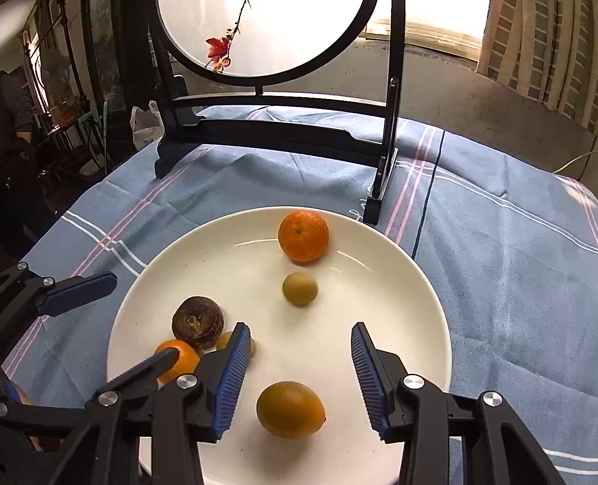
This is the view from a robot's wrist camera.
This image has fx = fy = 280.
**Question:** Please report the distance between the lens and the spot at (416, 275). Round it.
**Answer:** 20 centimeters

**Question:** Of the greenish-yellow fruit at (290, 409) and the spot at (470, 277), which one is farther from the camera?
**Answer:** the spot at (470, 277)

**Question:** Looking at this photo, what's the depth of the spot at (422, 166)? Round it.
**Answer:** 37 centimeters

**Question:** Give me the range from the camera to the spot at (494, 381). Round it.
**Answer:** 16 centimeters

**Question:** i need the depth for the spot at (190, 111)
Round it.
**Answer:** 41 centimeters

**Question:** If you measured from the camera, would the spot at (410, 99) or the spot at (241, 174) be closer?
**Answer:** the spot at (241, 174)

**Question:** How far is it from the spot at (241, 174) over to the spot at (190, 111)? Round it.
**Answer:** 18 centimeters

